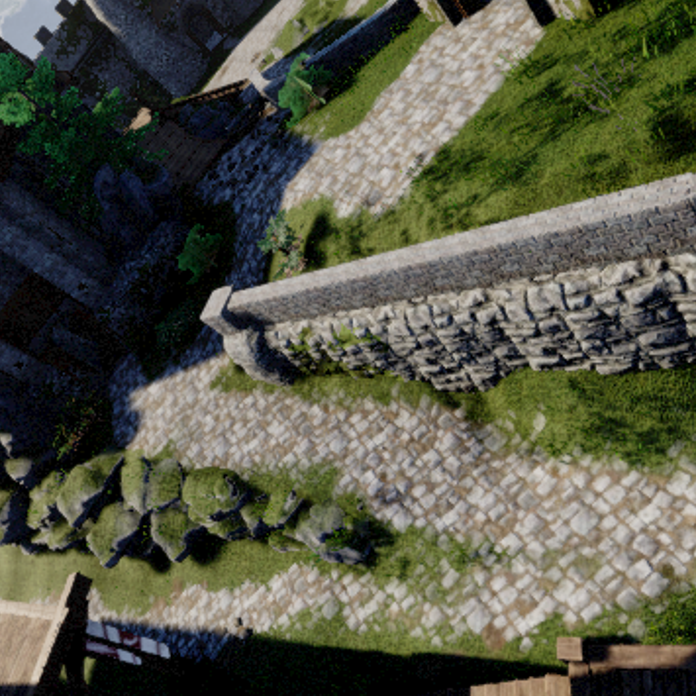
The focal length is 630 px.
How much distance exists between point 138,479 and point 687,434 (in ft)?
49.1

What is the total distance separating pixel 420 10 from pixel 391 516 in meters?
14.2

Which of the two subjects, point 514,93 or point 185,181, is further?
point 185,181

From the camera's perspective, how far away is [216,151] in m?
24.6

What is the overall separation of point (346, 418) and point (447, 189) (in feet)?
21.1

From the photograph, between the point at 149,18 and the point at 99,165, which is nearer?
the point at 99,165

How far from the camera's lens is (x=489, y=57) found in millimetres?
14588

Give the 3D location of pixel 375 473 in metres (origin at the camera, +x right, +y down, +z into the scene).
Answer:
(0.63, 3.10, 15.14)

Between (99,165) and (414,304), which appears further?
(99,165)

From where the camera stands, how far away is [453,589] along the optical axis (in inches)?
505

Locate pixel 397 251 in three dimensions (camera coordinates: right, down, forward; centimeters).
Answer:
(95, -189, 1296)

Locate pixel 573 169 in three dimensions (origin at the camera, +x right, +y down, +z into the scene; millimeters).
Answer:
(3746, -2946, 11044)

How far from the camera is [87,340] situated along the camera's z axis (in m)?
26.9

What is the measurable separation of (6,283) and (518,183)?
17.9 m

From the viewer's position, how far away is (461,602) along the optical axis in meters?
12.6

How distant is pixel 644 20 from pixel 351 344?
8250 millimetres

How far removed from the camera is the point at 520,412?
13.8 metres

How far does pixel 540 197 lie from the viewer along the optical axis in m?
11.4

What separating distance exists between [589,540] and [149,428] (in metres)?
14.2

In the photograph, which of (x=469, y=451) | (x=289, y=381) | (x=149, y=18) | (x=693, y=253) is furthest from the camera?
(x=149, y=18)

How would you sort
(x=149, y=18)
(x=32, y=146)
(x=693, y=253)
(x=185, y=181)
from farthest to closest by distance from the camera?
(x=149, y=18), (x=185, y=181), (x=32, y=146), (x=693, y=253)

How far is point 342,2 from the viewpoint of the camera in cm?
3057

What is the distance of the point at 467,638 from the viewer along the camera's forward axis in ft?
39.6
